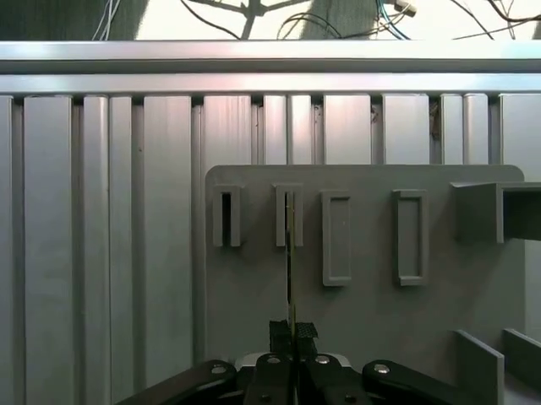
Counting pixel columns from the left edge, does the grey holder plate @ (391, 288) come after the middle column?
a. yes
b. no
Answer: a
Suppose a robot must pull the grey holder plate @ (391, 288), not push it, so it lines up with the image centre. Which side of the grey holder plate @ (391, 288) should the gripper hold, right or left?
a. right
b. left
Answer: b
